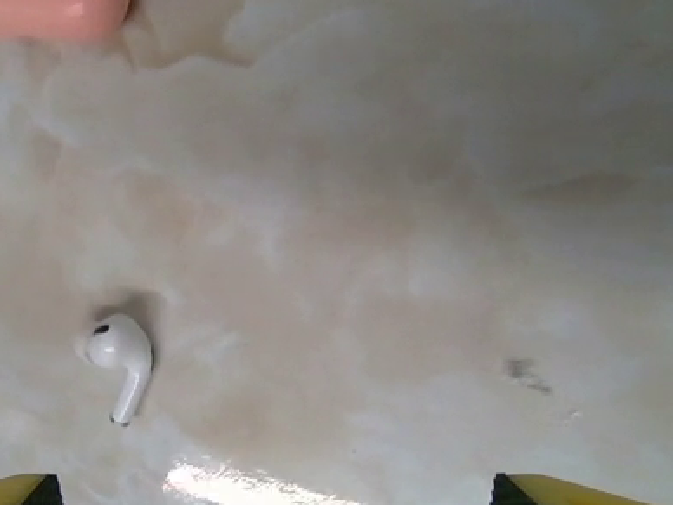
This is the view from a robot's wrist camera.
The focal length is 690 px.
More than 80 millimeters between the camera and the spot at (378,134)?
Yes
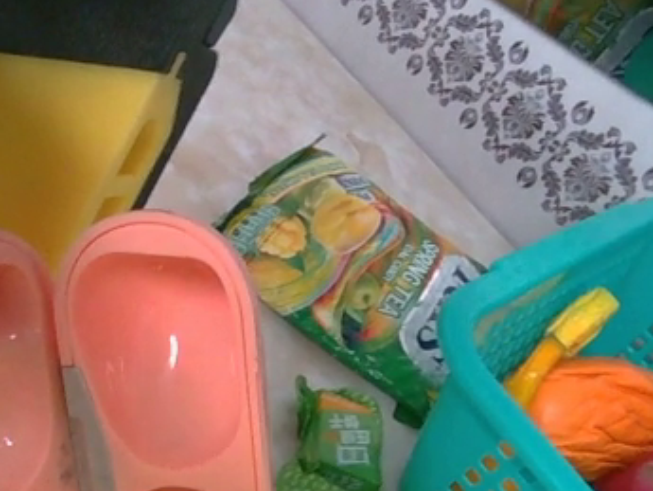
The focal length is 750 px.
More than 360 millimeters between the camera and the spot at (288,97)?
Yes
